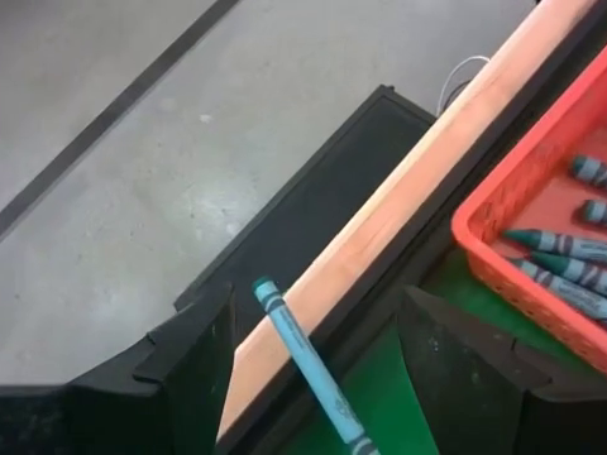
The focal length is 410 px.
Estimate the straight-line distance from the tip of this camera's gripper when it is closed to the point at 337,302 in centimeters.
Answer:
6.0

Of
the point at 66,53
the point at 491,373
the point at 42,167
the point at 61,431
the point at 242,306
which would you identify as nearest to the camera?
the point at 61,431

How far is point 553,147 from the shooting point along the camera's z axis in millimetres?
154

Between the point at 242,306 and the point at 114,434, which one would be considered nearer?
the point at 114,434

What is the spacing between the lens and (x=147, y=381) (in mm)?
57

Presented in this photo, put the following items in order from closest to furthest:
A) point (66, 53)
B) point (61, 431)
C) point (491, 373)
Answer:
1. point (61, 431)
2. point (491, 373)
3. point (66, 53)

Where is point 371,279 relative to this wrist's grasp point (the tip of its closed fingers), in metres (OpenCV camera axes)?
(0.023, 0.001, 0.058)

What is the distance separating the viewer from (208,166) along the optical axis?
1.18 m

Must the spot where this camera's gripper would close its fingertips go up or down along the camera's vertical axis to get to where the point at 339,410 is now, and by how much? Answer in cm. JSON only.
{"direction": "down", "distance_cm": 4.6}

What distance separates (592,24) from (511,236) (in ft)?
0.35

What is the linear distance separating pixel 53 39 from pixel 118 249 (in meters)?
0.95

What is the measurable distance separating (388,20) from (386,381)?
128.5 cm

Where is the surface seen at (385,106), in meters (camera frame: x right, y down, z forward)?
(0.117, -0.174, 0.599)

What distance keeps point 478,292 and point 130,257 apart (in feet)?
3.63

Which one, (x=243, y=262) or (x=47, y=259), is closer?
(x=243, y=262)

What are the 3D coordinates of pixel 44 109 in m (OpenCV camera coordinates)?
(-0.911, -0.417, 1.385)

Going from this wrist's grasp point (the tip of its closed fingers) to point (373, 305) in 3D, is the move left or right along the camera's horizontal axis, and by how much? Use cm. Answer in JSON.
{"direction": "right", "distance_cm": 2.4}

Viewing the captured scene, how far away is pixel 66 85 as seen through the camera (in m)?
1.41

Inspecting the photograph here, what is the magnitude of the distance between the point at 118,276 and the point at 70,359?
9.97 inches

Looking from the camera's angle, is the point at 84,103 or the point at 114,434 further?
the point at 84,103

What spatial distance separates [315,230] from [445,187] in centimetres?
38.2

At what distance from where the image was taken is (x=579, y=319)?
116 mm

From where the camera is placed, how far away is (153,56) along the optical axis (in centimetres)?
136.9

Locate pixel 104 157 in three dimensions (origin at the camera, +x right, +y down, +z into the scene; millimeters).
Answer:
(-632, -223, 1263)

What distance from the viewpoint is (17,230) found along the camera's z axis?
123.4 centimetres

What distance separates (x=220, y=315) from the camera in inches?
3.36

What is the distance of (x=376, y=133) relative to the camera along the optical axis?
23.07 inches
